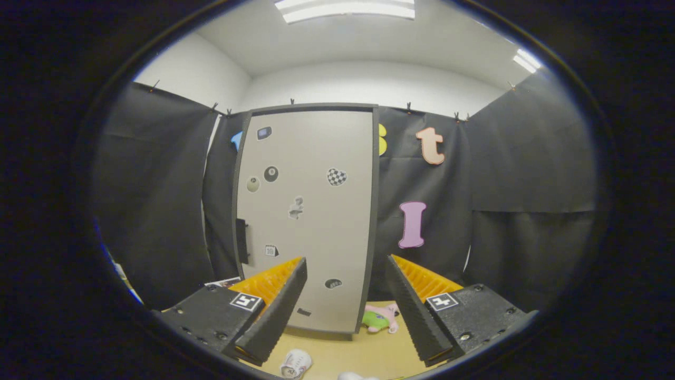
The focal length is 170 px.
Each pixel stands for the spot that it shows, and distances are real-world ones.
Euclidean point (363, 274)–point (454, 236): 802 mm
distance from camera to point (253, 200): 428 mm
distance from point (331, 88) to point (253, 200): 1267 mm
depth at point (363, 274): 399 mm
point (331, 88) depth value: 1169 mm
